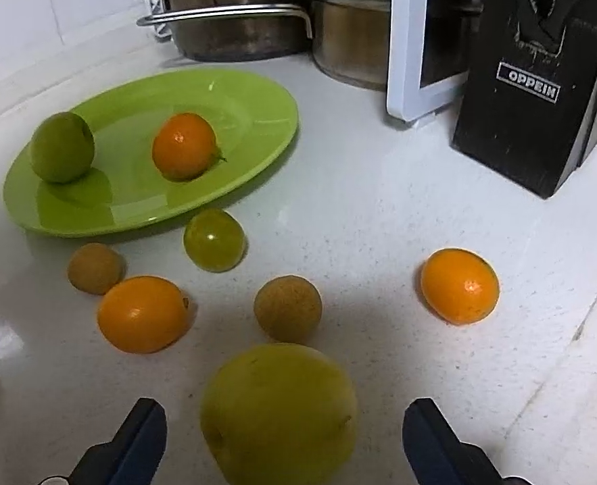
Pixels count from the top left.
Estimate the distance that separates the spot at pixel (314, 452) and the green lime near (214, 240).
Approximately 113mm
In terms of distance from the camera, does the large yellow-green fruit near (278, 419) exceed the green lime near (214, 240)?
No
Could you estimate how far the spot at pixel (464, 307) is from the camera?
Approximately 162mm
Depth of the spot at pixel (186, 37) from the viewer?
Approximately 416mm
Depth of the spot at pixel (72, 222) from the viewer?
Approximately 213mm
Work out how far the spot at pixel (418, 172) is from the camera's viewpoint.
Approximately 260mm
